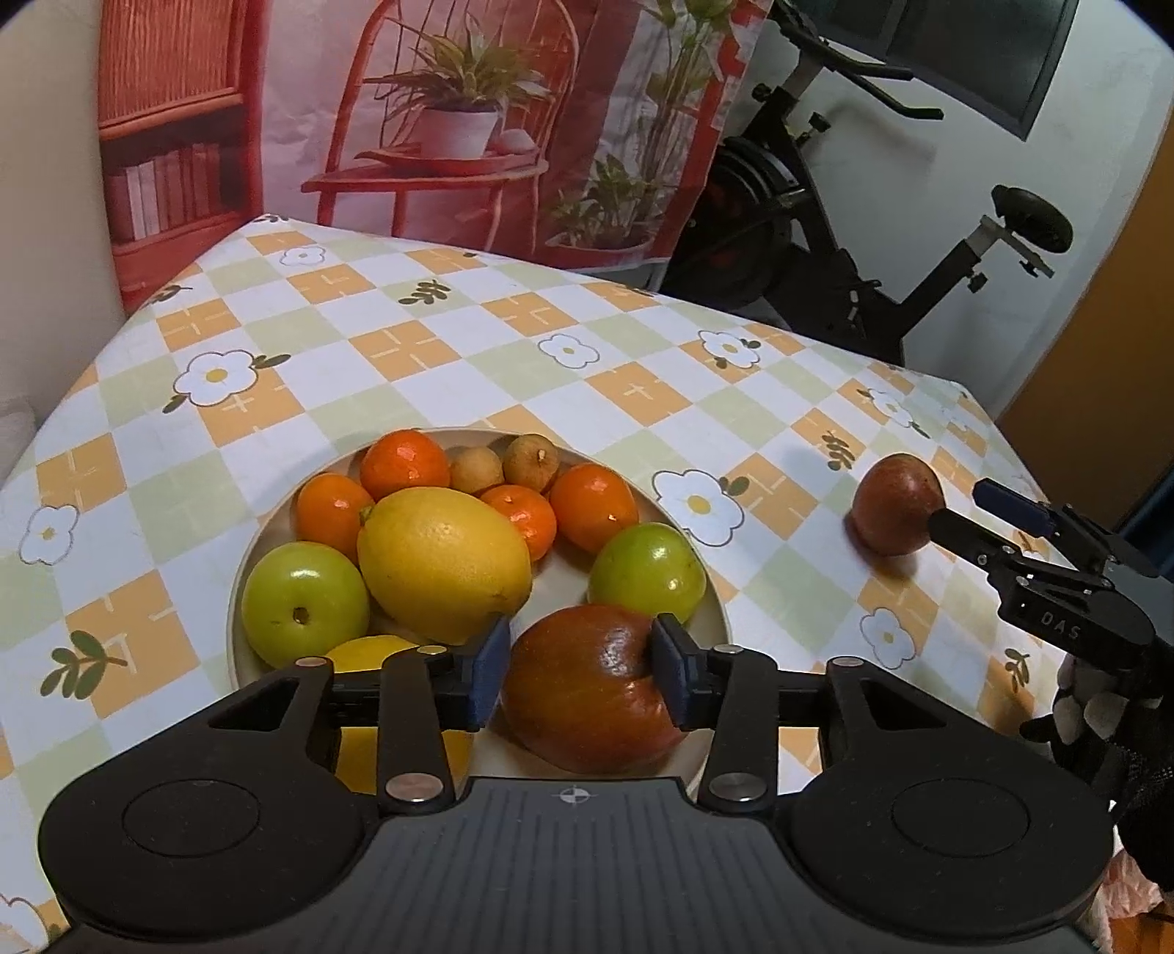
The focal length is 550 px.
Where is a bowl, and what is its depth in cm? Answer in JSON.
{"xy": [560, 574], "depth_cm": 23.9}
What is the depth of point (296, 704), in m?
0.077
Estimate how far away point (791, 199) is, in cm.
109.2
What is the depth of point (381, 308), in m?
0.356
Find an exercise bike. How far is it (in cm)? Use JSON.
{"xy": [739, 253], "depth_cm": 126.2}
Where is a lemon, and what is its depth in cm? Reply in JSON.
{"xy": [442, 561], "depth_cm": 17.1}
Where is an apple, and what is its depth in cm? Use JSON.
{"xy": [303, 601], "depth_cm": 15.8}
